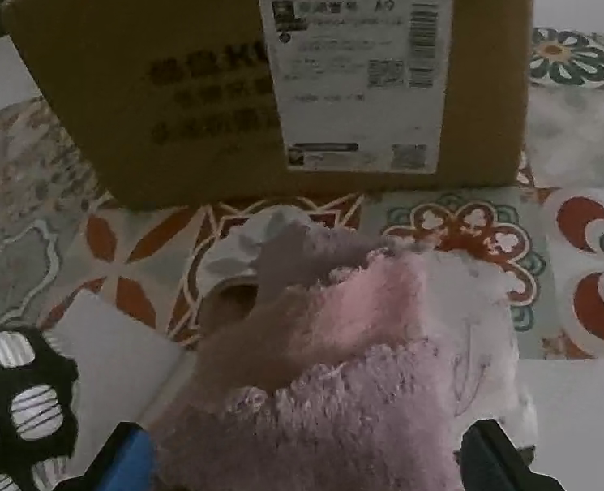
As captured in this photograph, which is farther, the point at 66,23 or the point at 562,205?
the point at 562,205

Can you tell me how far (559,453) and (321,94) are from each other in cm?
17.7

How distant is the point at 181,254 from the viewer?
0.874 ft

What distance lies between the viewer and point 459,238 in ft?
0.76

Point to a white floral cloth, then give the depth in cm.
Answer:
[494,351], 16.9 cm

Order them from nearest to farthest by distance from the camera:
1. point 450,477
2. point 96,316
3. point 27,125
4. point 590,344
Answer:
point 450,477 → point 590,344 → point 96,316 → point 27,125

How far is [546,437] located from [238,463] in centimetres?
11.7

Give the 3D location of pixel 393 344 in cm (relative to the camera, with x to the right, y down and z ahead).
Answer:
(2.6, 2.8, 13.9)

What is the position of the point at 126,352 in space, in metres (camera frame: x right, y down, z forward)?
(-0.087, 0.052, 0.232)

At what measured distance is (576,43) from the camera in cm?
32.8

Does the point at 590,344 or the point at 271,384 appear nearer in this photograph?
the point at 271,384

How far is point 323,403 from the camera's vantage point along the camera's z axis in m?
0.12

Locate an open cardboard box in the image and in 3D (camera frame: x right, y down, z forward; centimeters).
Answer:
(177, 75), at (-5.6, -7.8, 21.4)

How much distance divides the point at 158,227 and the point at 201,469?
0.593ft

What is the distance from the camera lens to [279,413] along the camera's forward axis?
126mm

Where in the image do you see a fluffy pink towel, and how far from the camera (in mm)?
(340,408), 125 mm

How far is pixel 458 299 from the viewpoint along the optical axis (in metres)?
0.17

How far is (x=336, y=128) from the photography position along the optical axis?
22.9 cm

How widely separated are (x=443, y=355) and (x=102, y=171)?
21.6 cm

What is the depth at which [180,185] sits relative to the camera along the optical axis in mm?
274
